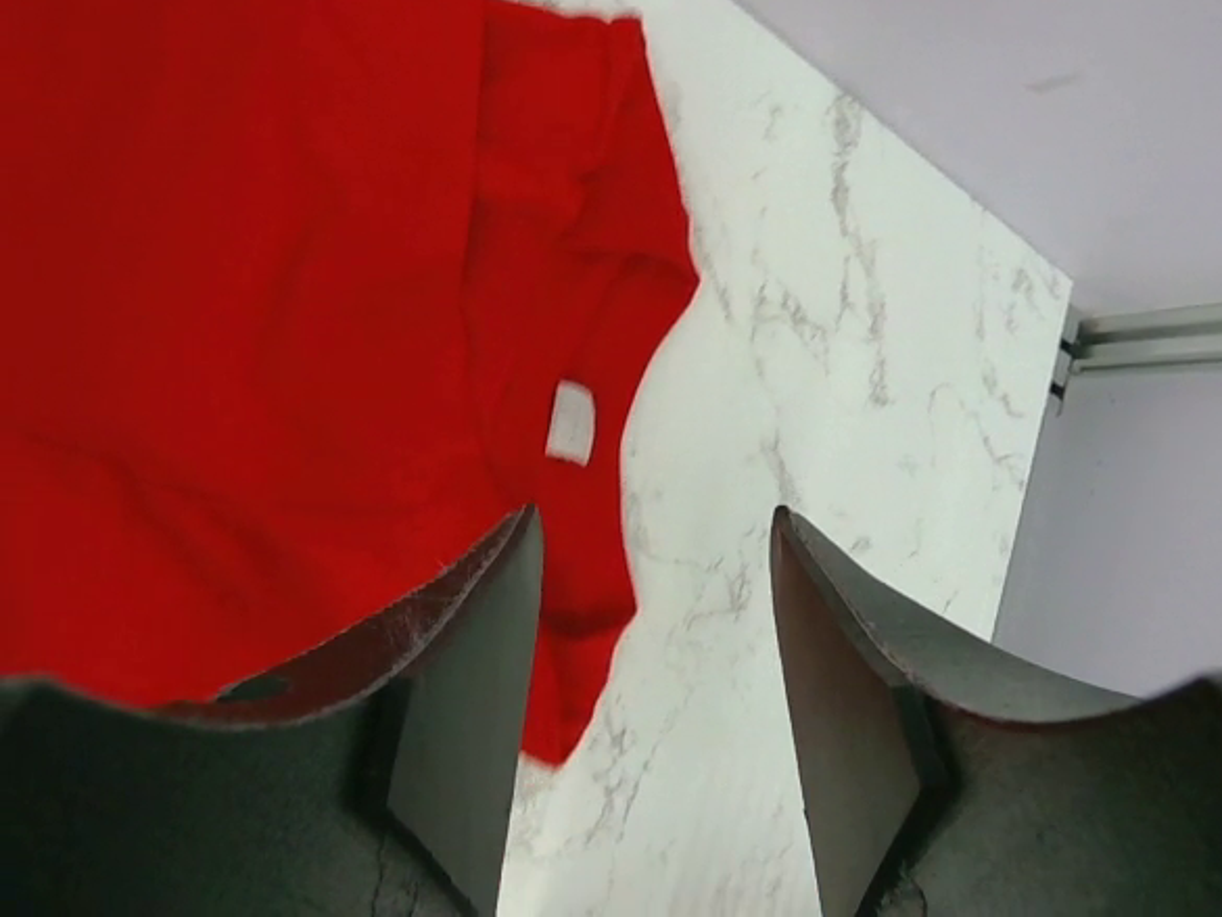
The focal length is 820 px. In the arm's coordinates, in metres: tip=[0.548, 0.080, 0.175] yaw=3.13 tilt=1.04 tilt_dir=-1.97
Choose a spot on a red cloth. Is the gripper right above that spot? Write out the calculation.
Red cloth: at (337, 201)
Where the gripper would land: (413, 504)
Error right in the image ≈ -0.028 m
Error up in the image ≈ 0.099 m
Image right, in the arm's axes = (cos(yaw), sin(yaw)) = (cos(3.13), sin(3.13)) = (-1.000, 0.012)
Image up, in the arm's axes = (-sin(yaw), cos(yaw)) = (-0.012, -1.000)
Move = error right × image right + error up × image up = -0.028 × (-1.000, 0.012) + 0.099 × (-0.012, -1.000) = (0.027, -0.099) m
New position = tip + move = (0.548, 0.080) + (0.027, -0.099) = (0.575, -0.019) m
Length of the move = √(0.027² + (-0.099)²) = 0.103 m
Lined up (within 0.02 m)? 0.103 ≥ 0.02, so no
